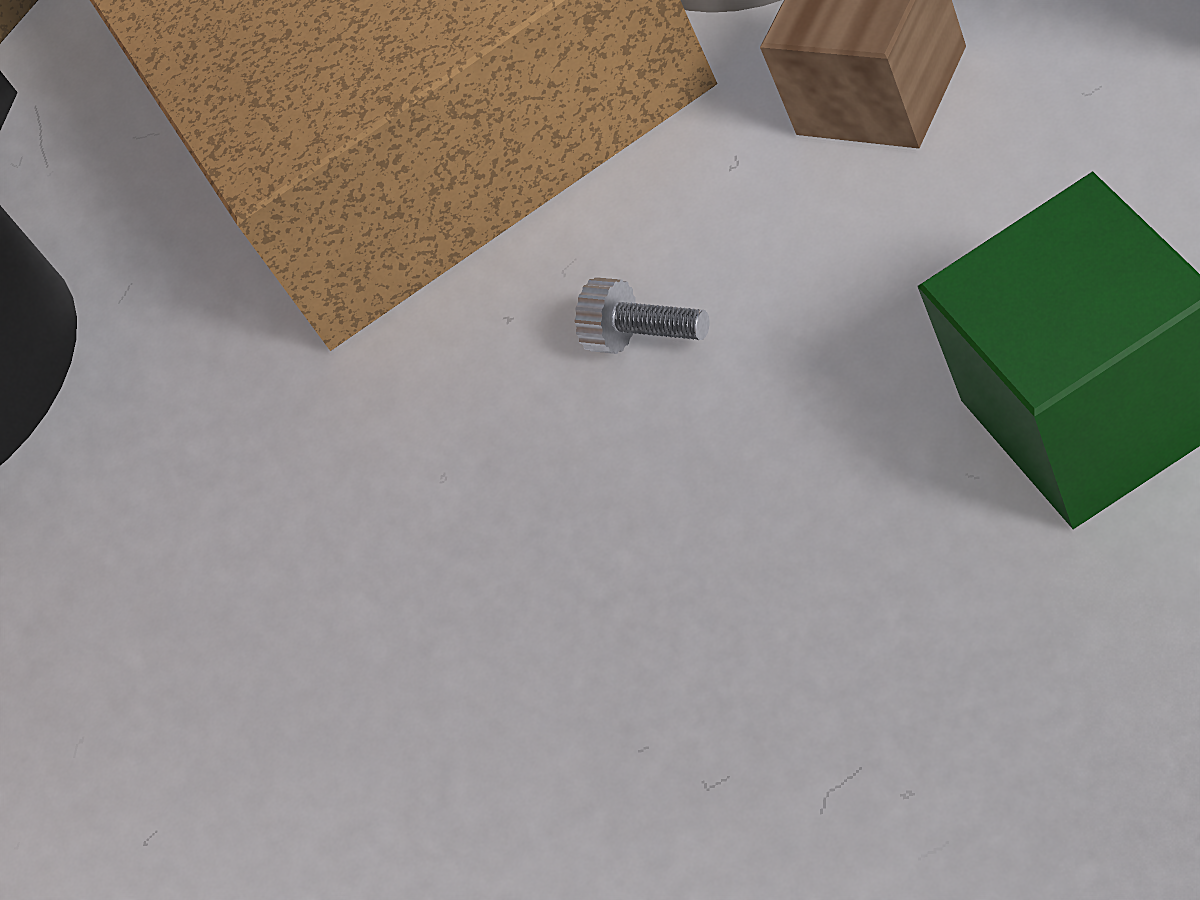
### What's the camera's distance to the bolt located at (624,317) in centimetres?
42.8

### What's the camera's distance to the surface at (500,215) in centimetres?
46.2

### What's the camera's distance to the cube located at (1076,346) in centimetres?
35.6

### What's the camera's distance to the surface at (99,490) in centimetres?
46.5

